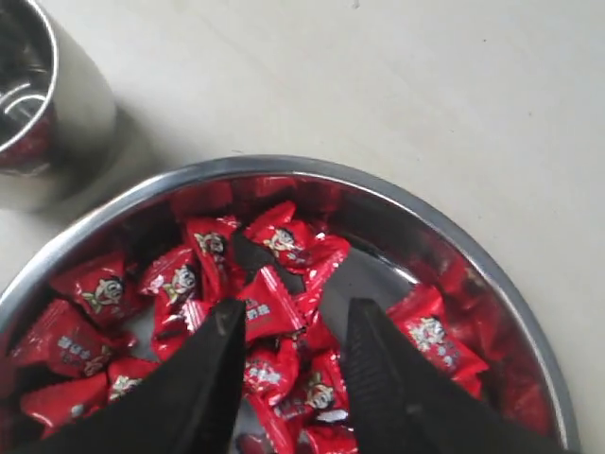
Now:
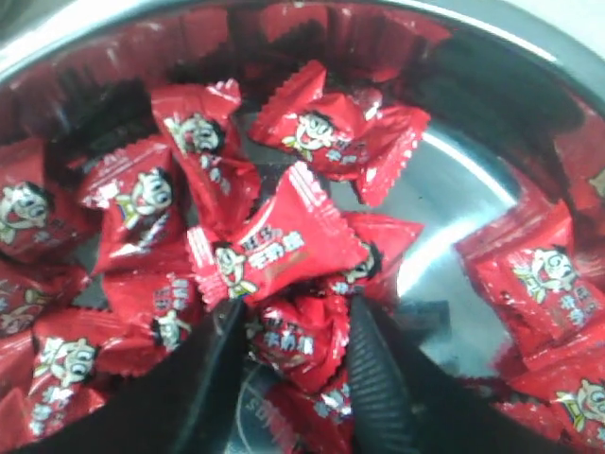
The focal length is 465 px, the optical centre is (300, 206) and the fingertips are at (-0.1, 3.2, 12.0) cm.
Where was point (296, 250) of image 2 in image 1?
[265, 314]
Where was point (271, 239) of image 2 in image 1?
[251, 306]
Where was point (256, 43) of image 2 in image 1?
[248, 194]
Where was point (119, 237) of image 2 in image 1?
[167, 310]
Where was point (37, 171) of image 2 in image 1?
[119, 270]
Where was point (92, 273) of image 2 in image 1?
[138, 337]
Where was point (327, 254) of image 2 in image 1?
[283, 319]
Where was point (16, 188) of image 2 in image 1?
[106, 280]
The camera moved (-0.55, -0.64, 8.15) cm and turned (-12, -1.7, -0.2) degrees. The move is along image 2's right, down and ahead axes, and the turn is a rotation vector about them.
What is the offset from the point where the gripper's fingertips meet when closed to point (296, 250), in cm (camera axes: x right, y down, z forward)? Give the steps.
Match in image 1: (265, 314)
Lens distortion: small
With the camera's turn undone = (265, 314) rotated by (12, 1.7, 0.2) degrees = (279, 215)
Disparity in y = 215 - 250 = -35 px
Pixels from centre = 215 - 206 = 9 px
Depth = (focal length · move down - pixels from centre · move ahead) / disparity = (465 · (-0.64) - 9 · 8.15) / (-35) = (-297.6 - 73.35) / (-35) = -370.95 / (-35) = 10.6 cm
Right of the camera = (x - centre x) · depth / focal length = (296 - 300) · 10.6 / 465 = -0.1 cm
Down from the camera = (y - centre y) · depth / focal length = (250 - 206) · 10.6 / 465 = 1.0 cm
Offset = (right, down, depth) - fingertips = (-0.1, 1.0, 10.6) - (-0.1, 3.2, 12.0) = (0.0, -2.2, -1.4) cm
Between the fingers? no
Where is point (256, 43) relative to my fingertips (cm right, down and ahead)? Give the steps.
Match in image 1: (248, 194)
Lens distortion: small
With the camera's turn undone = (248, 194) rotated by (12, 1.7, 0.2) degrees = (261, 95)
Disparity in y = 95 - 43 = 52 px
Pixels from centre = 95 - 206 = -111 px
Depth = (focal length · move down - pixels from centre · move ahead) / disparity = (465 · (-0.64) - (-111) · 8.15) / 52 = (-297.6 - (-904.65)) / 52 = 607.05 / 52 = 11.7 cm
Right of the camera = (x - centre x) · depth / focal length = (256 - 300) · 11.7 / 465 = -1.1 cm
Down from the camera = (y - centre y) · depth / focal length = (43 - 206) · 11.7 / 465 = -4.1 cm
Offset = (right, down, depth) - fingertips = (-1.1, -4.1, 11.7) - (-0.1, 3.2, 12.0) = (-1.0, -7.3, -0.3) cm
Between the fingers? no
